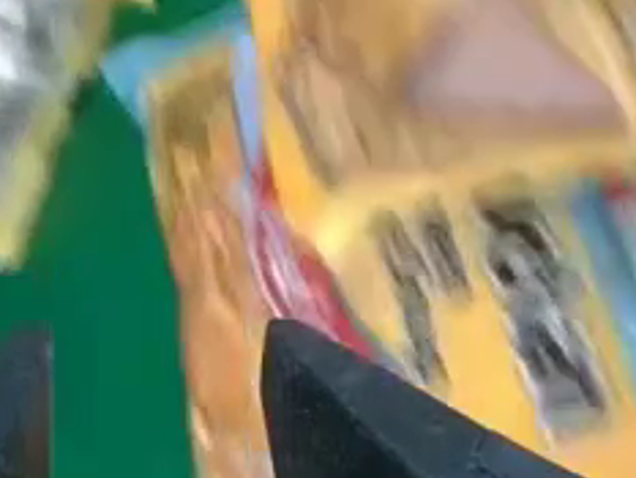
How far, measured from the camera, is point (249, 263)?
0.712ft

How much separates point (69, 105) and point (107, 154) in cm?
2.6

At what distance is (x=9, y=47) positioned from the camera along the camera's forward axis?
284 millimetres

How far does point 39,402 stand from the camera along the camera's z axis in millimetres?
82

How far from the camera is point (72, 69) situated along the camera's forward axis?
30.2cm

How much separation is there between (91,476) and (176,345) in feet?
0.196

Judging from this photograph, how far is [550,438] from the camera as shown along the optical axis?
18.3 cm

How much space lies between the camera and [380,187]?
19.3 centimetres

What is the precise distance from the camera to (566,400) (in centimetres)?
18.3

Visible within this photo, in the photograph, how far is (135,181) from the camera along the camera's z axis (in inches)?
11.52

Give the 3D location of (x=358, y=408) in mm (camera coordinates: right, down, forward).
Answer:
(3, 15, 85)

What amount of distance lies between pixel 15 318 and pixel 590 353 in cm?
21.6

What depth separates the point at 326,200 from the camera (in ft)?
0.650

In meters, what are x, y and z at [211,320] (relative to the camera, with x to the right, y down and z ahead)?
(-0.027, 0.020, 0.222)

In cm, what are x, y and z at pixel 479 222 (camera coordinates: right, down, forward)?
(3.1, -0.3, 19.4)

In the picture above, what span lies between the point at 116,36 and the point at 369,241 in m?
0.147
